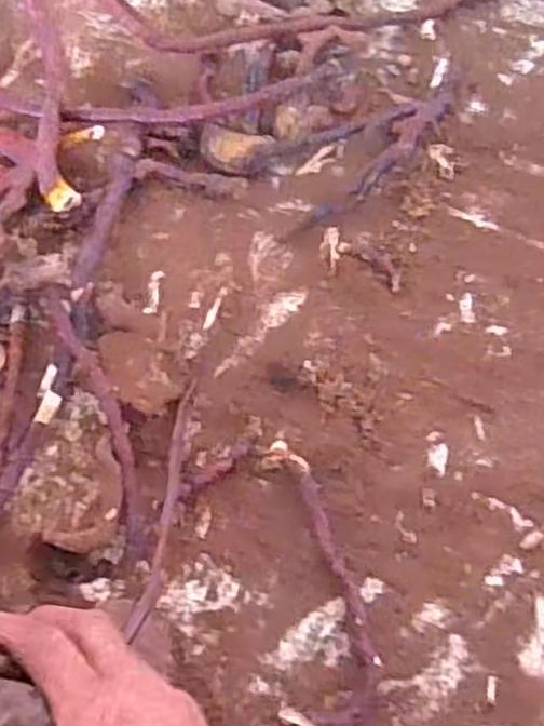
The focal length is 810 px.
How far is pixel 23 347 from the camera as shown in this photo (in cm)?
55.1

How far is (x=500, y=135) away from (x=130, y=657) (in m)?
0.469

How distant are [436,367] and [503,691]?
0.196 m

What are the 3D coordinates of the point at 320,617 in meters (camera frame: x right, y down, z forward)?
(0.028, 0.147, 0.488)

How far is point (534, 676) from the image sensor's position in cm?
47.7

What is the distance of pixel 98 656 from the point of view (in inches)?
13.24

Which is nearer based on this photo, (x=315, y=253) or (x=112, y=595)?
(x=112, y=595)

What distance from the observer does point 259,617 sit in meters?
0.492

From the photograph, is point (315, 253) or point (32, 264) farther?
point (315, 253)

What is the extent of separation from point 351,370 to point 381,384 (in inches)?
0.86

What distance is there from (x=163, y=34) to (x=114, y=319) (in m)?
0.270

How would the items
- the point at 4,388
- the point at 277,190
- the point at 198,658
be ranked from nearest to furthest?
the point at 198,658
the point at 4,388
the point at 277,190

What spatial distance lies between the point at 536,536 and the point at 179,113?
37.9cm

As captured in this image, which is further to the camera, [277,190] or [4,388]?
[277,190]

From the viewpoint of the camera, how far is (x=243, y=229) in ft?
1.942

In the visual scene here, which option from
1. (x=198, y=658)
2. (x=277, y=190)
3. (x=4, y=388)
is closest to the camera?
(x=198, y=658)

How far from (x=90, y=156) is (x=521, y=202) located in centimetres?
32.9

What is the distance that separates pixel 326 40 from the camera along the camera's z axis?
591 mm

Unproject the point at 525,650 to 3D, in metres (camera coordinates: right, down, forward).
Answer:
(0.145, 0.164, 0.481)

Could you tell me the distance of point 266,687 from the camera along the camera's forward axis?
0.477 m

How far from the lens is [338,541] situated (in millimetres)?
497

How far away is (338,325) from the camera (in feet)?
1.839

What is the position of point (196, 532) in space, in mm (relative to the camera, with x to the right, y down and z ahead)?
(-46, 102, 510)
